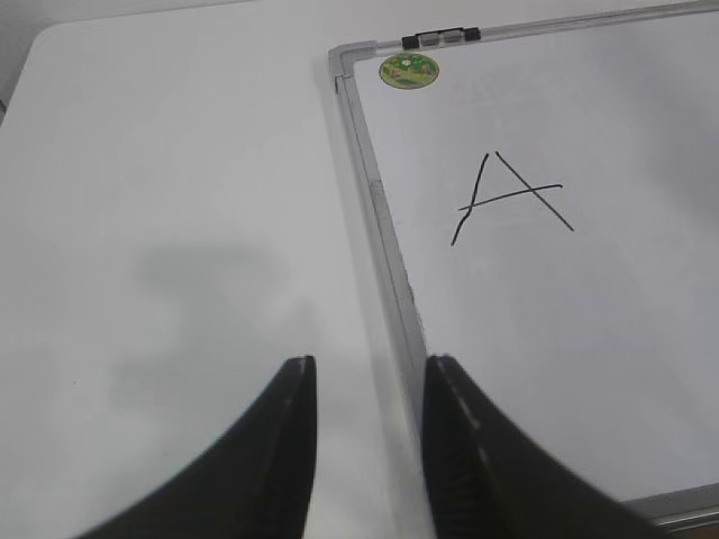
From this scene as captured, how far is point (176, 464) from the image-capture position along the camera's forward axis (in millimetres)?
312

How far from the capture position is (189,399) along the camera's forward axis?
0.336m

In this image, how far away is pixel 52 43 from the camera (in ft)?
1.926

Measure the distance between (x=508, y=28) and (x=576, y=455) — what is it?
41.9 centimetres

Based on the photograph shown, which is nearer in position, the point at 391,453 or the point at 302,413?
the point at 302,413

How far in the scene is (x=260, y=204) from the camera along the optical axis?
1.414ft

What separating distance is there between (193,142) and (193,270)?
0.457 feet

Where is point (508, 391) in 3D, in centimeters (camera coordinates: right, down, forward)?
(8.7, 8.2, 32.6)

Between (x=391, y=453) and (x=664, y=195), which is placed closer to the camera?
(x=391, y=453)

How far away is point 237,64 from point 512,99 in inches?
10.52

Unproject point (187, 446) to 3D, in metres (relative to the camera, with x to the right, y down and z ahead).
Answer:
(-0.099, 0.112, 0.318)

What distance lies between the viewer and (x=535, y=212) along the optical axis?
0.408 meters

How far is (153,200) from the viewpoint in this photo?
1.438ft

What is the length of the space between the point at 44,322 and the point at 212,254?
0.117 meters

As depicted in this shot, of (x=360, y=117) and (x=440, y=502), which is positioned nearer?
(x=440, y=502)

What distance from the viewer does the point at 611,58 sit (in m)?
0.518

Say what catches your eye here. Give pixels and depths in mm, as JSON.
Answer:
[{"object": "board", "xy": [494, 303], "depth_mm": 362}]

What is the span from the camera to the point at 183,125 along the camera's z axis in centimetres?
49.4
